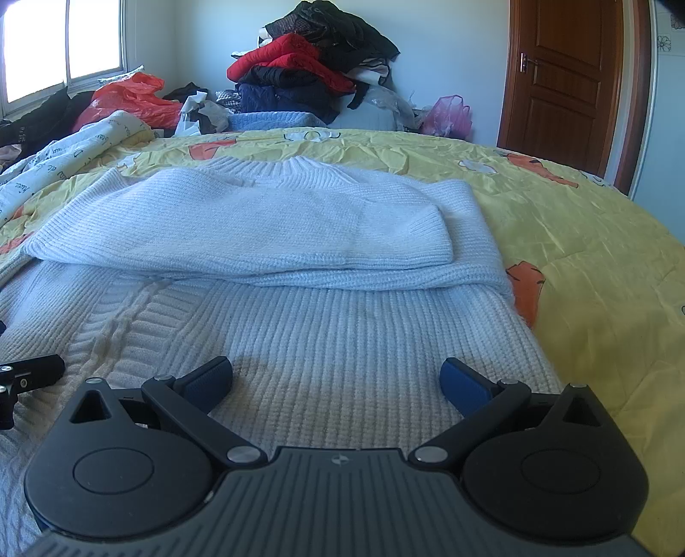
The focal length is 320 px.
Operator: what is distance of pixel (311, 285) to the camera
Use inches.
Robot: Pixel (311, 285) has a depth from the camera of 7.5 in.
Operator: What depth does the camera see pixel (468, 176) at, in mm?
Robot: The z-distance from the camera to pixel (468, 176) is 374 mm.
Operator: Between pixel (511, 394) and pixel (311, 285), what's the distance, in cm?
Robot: Straight-line distance, pixel (511, 394) to pixel (311, 285): 13.4 cm.
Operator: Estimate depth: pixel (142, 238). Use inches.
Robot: The distance between the lens and pixel (142, 238) is 8.4 in.
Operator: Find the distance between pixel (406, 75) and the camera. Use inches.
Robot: The distance from the camera to pixel (406, 75) is 70.6 in.
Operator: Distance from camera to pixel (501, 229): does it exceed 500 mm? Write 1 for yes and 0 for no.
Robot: 0
